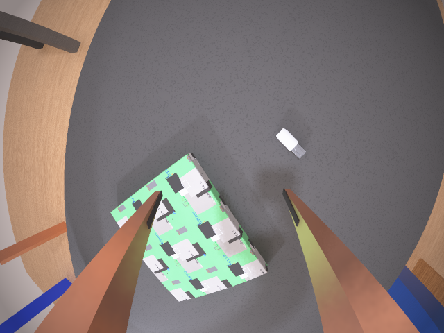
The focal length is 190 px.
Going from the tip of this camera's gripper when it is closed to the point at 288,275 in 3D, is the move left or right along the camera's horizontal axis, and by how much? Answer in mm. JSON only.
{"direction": "right", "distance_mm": 103}

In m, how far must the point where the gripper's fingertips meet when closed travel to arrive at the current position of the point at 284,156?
0.146

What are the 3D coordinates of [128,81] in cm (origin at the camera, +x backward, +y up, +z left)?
(-25.2, 13.4, 14.7)

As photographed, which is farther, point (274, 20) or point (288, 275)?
point (288, 275)

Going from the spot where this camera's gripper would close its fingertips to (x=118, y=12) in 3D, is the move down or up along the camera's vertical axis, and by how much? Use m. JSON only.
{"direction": "up", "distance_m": 0.312}

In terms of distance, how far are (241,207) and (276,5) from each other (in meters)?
0.299

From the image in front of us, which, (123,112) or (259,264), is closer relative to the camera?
(259,264)

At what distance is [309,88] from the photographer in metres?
0.209

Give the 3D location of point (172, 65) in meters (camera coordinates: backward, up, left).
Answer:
(-0.237, 0.144, 0.071)

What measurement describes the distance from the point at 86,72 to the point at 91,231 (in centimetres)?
31.9

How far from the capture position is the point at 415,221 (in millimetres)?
194

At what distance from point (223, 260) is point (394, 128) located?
12.43 inches

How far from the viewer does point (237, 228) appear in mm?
235

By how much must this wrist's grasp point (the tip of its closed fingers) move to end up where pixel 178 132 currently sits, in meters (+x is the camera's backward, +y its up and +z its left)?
(-0.140, 0.061, 0.059)

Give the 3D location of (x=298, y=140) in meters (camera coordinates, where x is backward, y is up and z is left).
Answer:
(-0.221, 0.032, -0.096)

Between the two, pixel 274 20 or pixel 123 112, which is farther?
pixel 123 112

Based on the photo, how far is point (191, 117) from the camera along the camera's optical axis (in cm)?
24.2

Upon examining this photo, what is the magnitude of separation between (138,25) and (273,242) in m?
0.408

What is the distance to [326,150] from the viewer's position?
8.50 inches

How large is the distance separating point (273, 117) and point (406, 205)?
0.267m

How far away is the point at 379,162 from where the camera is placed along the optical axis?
20.2 cm

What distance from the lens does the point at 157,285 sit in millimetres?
297

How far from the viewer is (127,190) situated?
0.908 feet

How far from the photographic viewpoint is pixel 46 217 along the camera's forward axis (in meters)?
1.678

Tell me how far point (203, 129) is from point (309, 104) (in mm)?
141
